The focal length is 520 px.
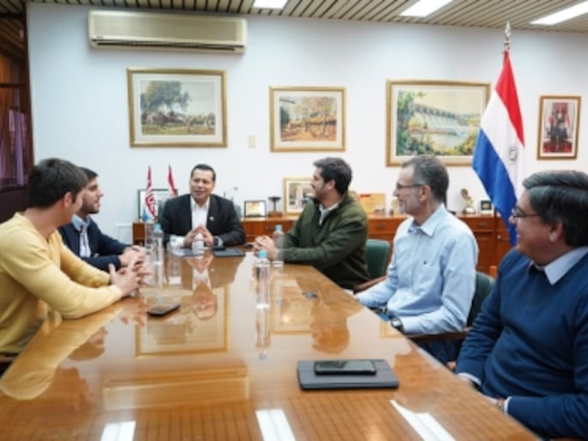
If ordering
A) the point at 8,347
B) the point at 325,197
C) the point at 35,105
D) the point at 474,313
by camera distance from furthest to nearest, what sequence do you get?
the point at 35,105
the point at 325,197
the point at 474,313
the point at 8,347

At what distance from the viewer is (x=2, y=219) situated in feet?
20.5

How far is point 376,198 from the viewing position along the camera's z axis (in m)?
5.84

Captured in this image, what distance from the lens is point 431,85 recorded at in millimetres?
5835

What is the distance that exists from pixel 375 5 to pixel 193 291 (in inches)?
155

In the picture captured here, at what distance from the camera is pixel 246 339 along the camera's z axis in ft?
5.44

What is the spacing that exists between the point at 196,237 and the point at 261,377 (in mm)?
2324

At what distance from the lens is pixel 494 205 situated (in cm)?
397

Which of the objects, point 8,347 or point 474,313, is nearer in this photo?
point 8,347

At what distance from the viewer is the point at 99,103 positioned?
5.32m

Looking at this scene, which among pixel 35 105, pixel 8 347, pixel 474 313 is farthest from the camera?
pixel 35 105

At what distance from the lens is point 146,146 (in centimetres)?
543

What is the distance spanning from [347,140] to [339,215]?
2.71 meters

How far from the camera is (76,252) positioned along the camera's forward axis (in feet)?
10.4

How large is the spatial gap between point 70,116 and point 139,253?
3.16 meters

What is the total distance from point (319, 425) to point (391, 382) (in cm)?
27

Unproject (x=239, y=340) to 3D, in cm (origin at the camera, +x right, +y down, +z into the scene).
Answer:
(-17, 38, 165)

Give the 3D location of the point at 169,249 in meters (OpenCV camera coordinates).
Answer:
(-0.81, 0.19, 3.45)

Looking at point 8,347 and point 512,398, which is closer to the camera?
point 512,398

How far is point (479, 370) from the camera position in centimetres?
179

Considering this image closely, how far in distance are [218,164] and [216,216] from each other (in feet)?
5.22

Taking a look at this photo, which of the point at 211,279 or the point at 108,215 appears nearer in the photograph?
the point at 211,279

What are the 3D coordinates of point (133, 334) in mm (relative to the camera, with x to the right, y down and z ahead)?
(-526, 375, 1729)
